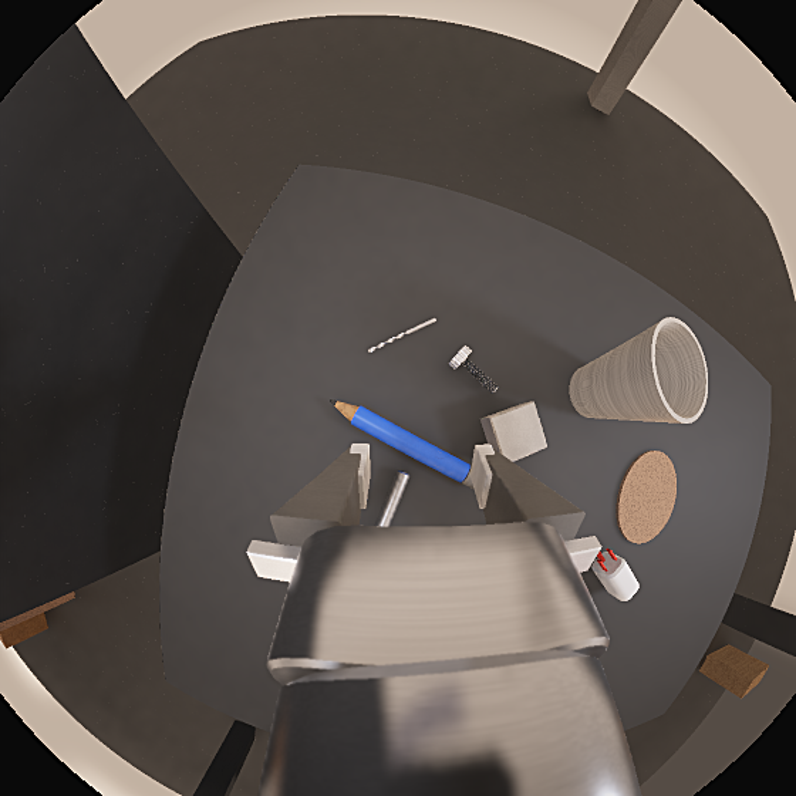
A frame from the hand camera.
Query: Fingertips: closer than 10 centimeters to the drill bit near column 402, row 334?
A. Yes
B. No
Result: B
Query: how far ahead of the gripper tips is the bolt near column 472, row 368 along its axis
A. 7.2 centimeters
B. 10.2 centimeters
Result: B
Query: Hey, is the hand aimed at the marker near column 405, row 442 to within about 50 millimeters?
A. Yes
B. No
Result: A
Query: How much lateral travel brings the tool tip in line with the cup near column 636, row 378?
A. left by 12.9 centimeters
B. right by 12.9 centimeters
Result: B
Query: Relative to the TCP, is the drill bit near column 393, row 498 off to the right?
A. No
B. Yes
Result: A
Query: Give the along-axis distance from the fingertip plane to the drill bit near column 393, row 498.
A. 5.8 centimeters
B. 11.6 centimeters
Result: A
